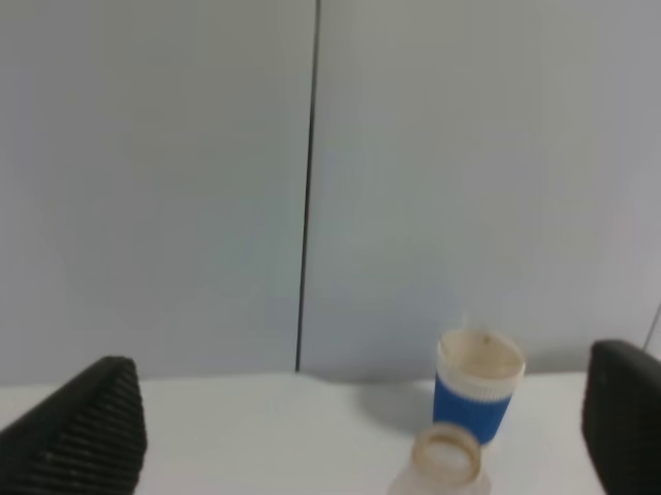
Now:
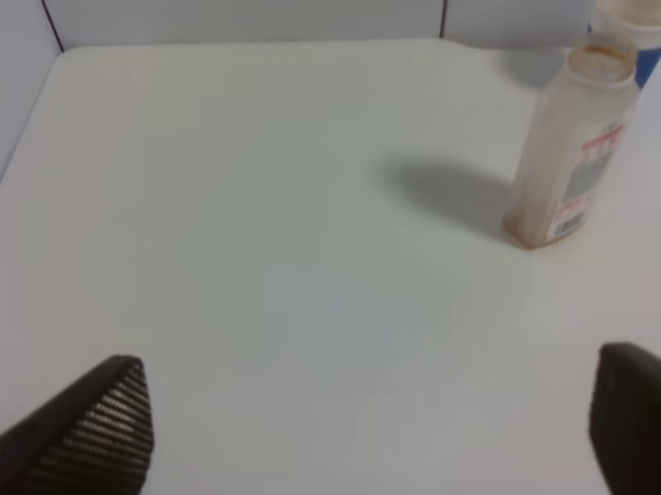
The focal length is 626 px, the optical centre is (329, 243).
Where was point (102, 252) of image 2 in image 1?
out of view
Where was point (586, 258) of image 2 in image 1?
out of view
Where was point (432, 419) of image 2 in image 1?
out of view
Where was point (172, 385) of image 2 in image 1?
out of view
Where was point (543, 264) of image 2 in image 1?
out of view
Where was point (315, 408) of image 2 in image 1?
out of view
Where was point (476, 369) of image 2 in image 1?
out of view
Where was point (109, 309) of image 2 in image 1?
out of view
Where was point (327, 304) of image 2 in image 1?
out of view
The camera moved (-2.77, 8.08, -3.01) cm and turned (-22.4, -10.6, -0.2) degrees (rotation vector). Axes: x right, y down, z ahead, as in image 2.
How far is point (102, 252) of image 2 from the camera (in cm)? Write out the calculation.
In image 1: out of view, so can't triangulate
Depth by eye ≈ 50.5 cm
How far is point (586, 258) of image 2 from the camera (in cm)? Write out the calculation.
In image 1: out of view, so can't triangulate
Depth by eye ≈ 49.0 cm
